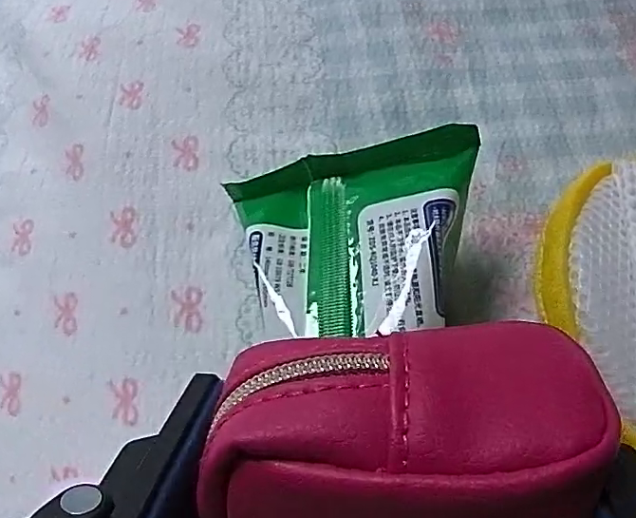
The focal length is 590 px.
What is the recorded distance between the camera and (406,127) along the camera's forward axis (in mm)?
206

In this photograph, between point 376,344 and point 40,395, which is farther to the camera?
point 40,395

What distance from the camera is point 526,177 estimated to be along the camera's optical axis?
19.1cm

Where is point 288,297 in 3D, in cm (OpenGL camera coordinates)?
(-0.8, -1.0, -15.0)

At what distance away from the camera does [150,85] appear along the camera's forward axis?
0.232 meters

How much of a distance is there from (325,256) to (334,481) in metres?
0.081

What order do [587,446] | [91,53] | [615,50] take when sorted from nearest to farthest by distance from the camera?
[587,446] < [615,50] < [91,53]

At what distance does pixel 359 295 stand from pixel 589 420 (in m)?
0.073

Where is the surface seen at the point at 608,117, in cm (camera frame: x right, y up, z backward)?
(10.8, 5.3, -19.6)

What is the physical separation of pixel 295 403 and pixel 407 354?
0.065 ft

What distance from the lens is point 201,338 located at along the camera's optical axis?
18.6 centimetres

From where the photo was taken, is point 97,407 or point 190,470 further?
point 97,407

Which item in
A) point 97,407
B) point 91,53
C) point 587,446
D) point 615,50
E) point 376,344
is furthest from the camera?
point 91,53

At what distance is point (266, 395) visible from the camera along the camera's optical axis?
89mm

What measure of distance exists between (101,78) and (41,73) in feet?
0.125

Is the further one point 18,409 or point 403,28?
point 403,28

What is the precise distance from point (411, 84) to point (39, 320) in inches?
6.49

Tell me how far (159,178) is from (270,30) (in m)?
0.080

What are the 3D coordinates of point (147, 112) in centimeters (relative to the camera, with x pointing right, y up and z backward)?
(-7.0, 5.8, -22.6)

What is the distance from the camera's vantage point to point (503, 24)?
222mm

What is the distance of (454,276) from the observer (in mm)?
180

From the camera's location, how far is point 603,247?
147mm

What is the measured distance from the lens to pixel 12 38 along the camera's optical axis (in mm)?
263
